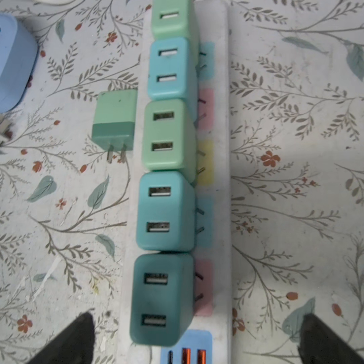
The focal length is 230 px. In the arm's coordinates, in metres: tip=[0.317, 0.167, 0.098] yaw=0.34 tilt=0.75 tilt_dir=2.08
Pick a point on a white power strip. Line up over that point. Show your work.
White power strip: pixel (222, 209)
Where the gripper would land: (208, 304)
Offset right in the picture: about 0.011 m
Offset up in the picture: about 0.057 m
Picture right, in the arm's axes = (cos(yaw), sin(yaw)) = (cos(0.34), sin(0.34)) = (0.943, 0.333)
Picture up, in the arm's axes = (-sin(yaw), cos(yaw)) = (-0.333, 0.943)
Move = offset right * picture right + offset up * picture up = 0.011 * (0.943, 0.333) + 0.057 * (-0.333, 0.943) = (-0.009, 0.057) m
Target = tip + move = (0.317, 0.167) + (-0.009, 0.057) = (0.308, 0.224) m
Distance to move = sqrt((-0.009)^2 + 0.057^2) = 0.058 m
Lined up before moving (within 0.02 m)? 0.058 >= 0.02, so no
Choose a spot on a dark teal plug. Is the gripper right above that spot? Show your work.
Dark teal plug: pixel (163, 297)
Where the gripper would land: (208, 304)
Offset right in the picture: about -0.018 m
Offset up in the picture: about 0.009 m
Picture right, in the arm's axes = (cos(yaw), sin(yaw)) = (cos(0.34), sin(0.34)) = (0.943, 0.333)
Picture up, in the arm's axes = (-sin(yaw), cos(yaw)) = (-0.333, 0.943)
Move = offset right * picture right + offset up * picture up = -0.018 * (0.943, 0.333) + 0.009 * (-0.333, 0.943) = (-0.020, 0.002) m
Target = tip + move = (0.317, 0.167) + (-0.020, 0.002) = (0.297, 0.169) m
Distance to move = sqrt((-0.020)^2 + 0.002^2) = 0.02010 m
Lined up (within 0.02 m)? 0.02010 >= 0.02, so no
